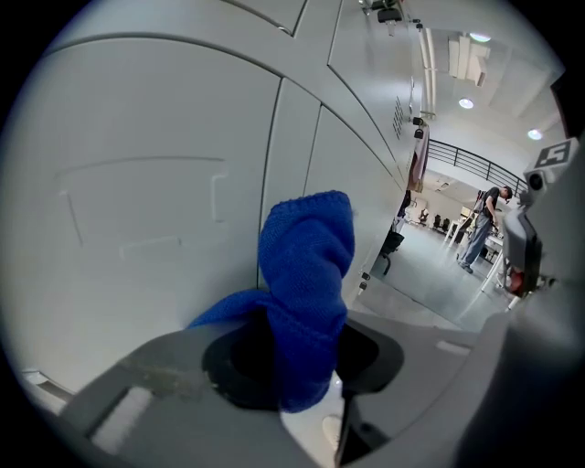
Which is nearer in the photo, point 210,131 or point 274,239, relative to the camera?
point 210,131

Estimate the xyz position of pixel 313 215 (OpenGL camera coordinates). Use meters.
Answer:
(0.011, 0.013, -0.082)

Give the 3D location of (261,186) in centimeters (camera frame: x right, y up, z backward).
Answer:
(-1.8, 2.6, -6.8)

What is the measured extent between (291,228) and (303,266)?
2.4cm

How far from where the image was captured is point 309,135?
2.89 inches

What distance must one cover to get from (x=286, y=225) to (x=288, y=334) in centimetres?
6.0

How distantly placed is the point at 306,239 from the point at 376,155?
0.554 ft

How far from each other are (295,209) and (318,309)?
0.186ft

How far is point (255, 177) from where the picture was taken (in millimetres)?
64

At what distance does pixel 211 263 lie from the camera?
66 millimetres

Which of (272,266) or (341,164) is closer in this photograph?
(272,266)

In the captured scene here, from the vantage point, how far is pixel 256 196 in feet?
0.22

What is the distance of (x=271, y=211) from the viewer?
8.8cm

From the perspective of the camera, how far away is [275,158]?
6.6 centimetres

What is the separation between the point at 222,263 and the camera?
7.1 centimetres

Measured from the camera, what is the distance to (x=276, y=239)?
0.08m

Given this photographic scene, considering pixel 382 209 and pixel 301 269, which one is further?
pixel 382 209

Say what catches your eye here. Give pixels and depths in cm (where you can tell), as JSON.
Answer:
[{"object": "cloth", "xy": [306, 266], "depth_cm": 7.0}, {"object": "door", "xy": [156, 184]}]
